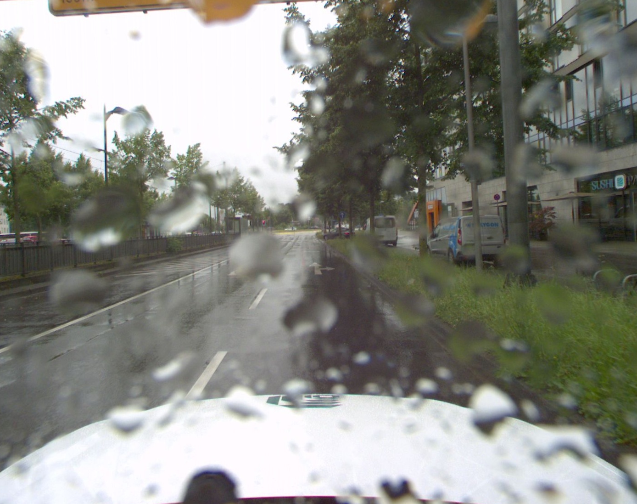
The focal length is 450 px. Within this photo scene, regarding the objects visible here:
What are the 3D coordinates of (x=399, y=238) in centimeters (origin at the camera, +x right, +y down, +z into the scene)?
(601, -106, 3415)

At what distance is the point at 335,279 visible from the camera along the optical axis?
3837cm

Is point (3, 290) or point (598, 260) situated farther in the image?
point (3, 290)

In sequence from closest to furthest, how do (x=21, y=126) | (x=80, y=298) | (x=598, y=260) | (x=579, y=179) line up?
(x=598, y=260) < (x=21, y=126) < (x=80, y=298) < (x=579, y=179)

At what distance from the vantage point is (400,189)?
76.3ft

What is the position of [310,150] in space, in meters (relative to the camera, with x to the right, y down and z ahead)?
(-0.40, -4.60, 20.10)

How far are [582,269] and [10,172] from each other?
45.4 feet

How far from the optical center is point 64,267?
47.7ft

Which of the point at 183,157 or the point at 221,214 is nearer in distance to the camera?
the point at 183,157

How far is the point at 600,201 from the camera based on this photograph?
2549cm

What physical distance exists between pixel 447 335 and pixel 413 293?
104 inches

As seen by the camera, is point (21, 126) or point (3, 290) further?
point (21, 126)

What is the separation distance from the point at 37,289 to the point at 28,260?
4.07 feet

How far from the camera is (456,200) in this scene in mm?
48504

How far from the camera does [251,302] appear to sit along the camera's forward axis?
9215mm

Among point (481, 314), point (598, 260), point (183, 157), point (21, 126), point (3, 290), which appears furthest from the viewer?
point (183, 157)

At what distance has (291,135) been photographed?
71.0 feet

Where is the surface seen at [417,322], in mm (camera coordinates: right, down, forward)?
(1641, 1160, 7682)

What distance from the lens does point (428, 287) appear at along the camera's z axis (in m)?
8.63

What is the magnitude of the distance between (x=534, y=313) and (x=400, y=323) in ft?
15.9

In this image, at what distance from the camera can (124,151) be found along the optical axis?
69.1 ft

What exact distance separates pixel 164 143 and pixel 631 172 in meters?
23.8

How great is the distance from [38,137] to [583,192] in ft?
92.9
